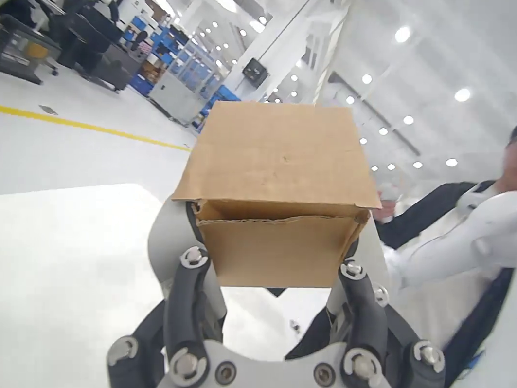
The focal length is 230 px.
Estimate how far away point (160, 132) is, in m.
4.034
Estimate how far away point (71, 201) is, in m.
0.442
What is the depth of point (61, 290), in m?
0.303
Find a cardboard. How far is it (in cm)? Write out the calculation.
Position in the image: (279, 180)
Edges: (174, 192), (378, 198)
Apparent size = √((378 − 174)² + (198 − 192)²) = 204 px
True size ≈ 8.5 cm
Depth = focal length × true size / apparent size = 230 × 8.5 / 204 = 9.6 cm
